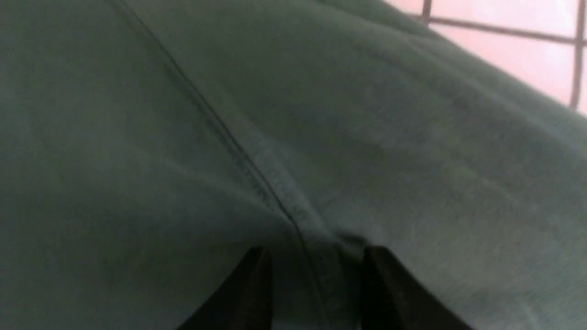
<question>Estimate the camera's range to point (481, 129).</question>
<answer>4.6 inches</answer>
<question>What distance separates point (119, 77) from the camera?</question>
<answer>4.7 inches</answer>
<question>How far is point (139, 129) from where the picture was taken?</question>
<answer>4.6 inches</answer>
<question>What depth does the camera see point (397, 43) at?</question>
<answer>4.6 inches</answer>
